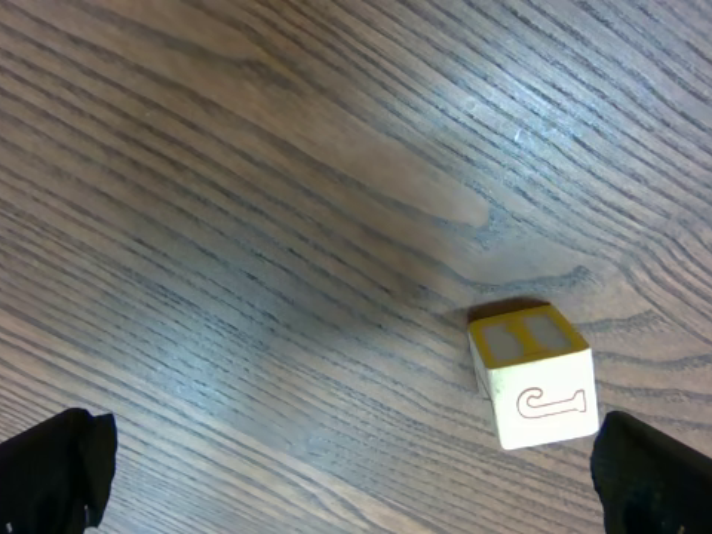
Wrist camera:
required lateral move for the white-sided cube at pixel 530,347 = right
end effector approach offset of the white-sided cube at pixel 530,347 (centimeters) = 4.8
